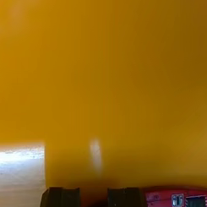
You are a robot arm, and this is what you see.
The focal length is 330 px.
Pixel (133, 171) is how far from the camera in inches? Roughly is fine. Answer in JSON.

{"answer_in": 4}

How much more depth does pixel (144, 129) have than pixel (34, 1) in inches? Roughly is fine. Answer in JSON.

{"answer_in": 1}

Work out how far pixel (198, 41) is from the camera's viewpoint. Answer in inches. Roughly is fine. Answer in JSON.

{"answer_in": 3}

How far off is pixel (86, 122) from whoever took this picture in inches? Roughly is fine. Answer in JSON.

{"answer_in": 4}

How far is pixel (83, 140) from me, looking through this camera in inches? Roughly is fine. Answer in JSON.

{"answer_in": 4}

